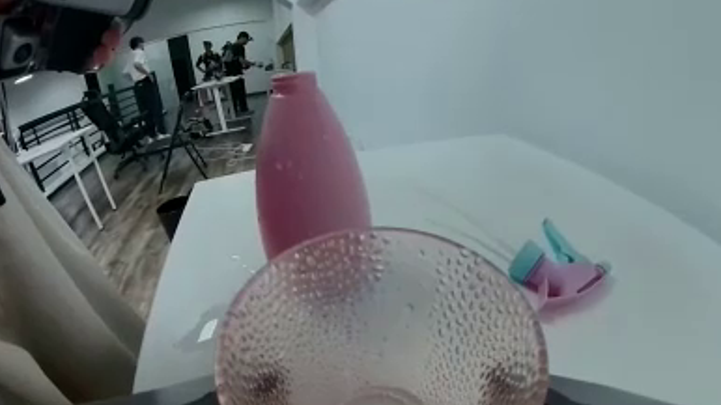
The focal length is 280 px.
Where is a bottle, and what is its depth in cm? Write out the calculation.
Pixel: (311, 191)
Opposite edges: (256, 173), (349, 144)
Apparent size = √((349 − 256)² + (173 − 144)²) = 97 px
Real size ≈ 6.0 cm
Depth = focal length × real size ÷ apparent size = 280 × 6.0 ÷ 97 = 17.3 cm
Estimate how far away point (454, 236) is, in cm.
26.7
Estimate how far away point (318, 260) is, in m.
0.089
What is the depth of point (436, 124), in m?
0.934
